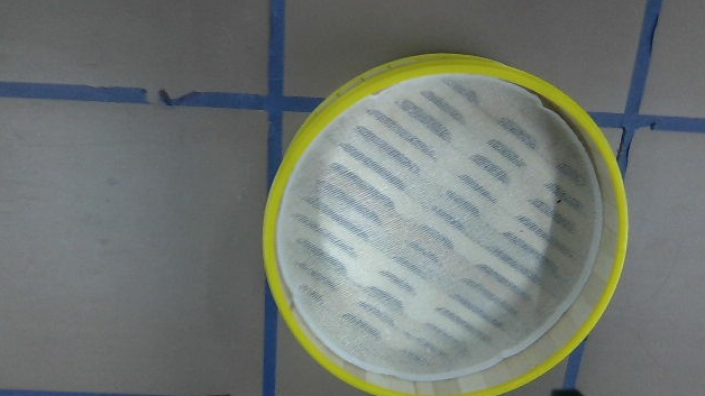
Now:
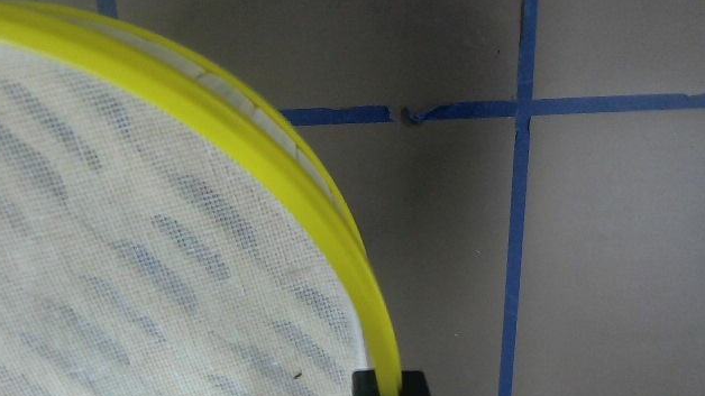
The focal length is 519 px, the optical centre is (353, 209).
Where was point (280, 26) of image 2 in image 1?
[41, 6]
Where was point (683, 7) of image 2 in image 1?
[433, 21]
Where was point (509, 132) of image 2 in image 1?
[262, 125]
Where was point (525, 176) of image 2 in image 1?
[280, 168]
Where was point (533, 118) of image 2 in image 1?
[286, 114]
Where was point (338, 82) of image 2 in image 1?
[97, 62]
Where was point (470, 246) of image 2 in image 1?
[230, 227]
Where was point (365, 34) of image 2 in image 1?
[120, 20]
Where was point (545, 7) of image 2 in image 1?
[292, 9]
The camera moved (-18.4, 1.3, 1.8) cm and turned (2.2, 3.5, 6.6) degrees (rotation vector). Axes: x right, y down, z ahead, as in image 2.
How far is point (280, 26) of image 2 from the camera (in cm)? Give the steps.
Same point in image 1: (41, 6)
Lens distortion: small
With the camera's turn undone = (41, 6) rotated by (-2.2, -3.5, -6.6) degrees = (-20, 61)
Shift in x = -20 - 280 = -300 px
Pixels from centre = -20 - 353 = -373 px
Depth = (focal length * move right - pixels from centre * move ahead) / shift = (519 * (-18.4) - (-373) * 1.8) / (-300) = (-9549.6 - (-671.4)) / (-300) = -8878.2 / (-300) = 29.6 cm
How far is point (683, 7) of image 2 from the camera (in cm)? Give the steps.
Same point in image 1: (433, 21)
Lens distortion: small
With the camera's turn undone = (433, 21) rotated by (-2.2, -3.5, -6.6) degrees = (380, 38)
Shift in x = 380 - 683 = -303 px
Pixels from centre = 380 - 353 = 27 px
Depth = (focal length * move right - pixels from centre * move ahead) / shift = (519 * (-18.4) - 27 * 1.8) / (-303) = (-9549.6 - 48.6) / (-303) = -9598.2 / (-303) = 31.7 cm
